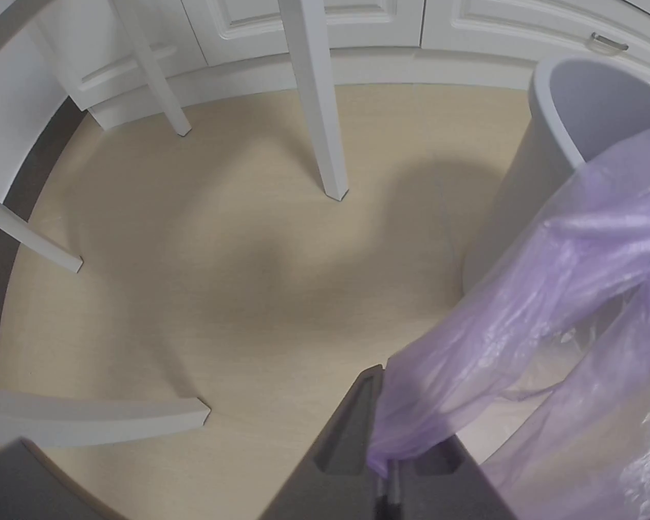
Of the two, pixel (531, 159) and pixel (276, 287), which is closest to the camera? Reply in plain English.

Closer: pixel (531, 159)

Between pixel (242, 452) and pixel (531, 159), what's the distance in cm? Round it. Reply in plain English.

38 centimeters

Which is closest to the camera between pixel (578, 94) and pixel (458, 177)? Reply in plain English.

Pixel (578, 94) is in front.

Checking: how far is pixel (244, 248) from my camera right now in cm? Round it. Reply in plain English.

Around 36 centimeters.

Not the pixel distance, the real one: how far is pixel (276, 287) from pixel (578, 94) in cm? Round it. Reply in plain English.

About 37 centimeters, straight-line.

